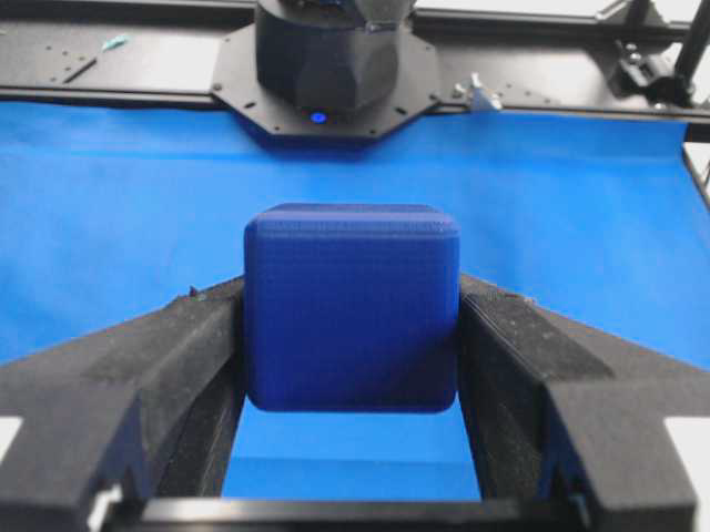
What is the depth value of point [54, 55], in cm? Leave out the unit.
67.1
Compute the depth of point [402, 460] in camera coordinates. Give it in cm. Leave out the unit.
40.2
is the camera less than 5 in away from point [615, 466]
Yes.
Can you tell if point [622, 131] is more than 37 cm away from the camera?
Yes.
